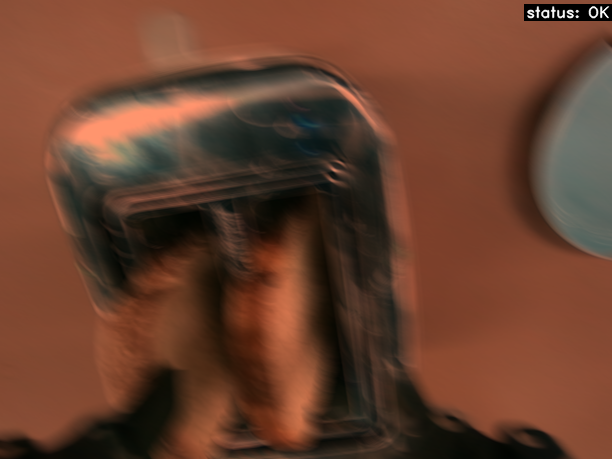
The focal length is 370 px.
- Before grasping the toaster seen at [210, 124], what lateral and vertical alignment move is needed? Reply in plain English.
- Roughly 2.8 cm left and 10.6 cm up.
